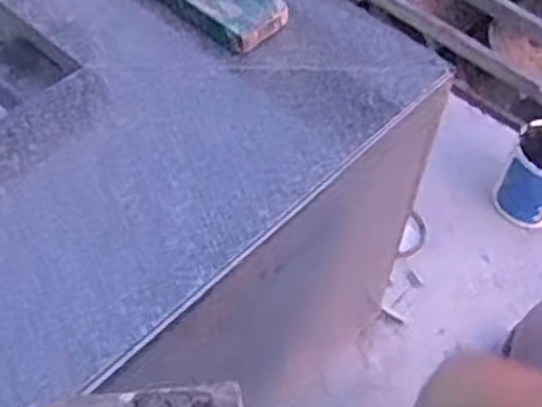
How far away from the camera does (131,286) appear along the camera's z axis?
0.504m

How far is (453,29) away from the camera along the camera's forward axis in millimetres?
2275

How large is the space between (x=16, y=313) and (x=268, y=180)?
198mm

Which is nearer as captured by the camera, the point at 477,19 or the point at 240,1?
the point at 240,1

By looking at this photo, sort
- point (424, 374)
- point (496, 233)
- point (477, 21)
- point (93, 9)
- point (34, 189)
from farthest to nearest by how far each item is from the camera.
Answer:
point (477, 21)
point (496, 233)
point (424, 374)
point (93, 9)
point (34, 189)

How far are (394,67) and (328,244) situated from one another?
18.3cm

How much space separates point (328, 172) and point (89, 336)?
21.1cm

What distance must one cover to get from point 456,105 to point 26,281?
0.918 meters

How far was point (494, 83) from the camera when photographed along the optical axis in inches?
89.34

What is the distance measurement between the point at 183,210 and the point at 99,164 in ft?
0.251

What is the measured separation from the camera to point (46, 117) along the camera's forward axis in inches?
23.53

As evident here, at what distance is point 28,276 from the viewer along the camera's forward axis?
19.86 inches

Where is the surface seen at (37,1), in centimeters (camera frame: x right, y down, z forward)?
(-20.8, -17.9, 68.1)

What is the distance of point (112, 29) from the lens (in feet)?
2.175

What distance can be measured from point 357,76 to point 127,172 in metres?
0.210

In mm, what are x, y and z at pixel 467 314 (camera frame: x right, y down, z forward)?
(267, 151, 1024)

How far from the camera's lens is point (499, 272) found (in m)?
1.067

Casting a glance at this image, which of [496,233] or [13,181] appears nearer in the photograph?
[13,181]

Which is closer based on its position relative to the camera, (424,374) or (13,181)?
(13,181)

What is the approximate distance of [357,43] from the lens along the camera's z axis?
663mm

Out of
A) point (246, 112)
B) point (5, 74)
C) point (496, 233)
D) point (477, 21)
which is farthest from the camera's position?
point (477, 21)

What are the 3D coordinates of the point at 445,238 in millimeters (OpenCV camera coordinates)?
(255, 51, 1102)

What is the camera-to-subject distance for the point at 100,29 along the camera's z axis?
0.664m
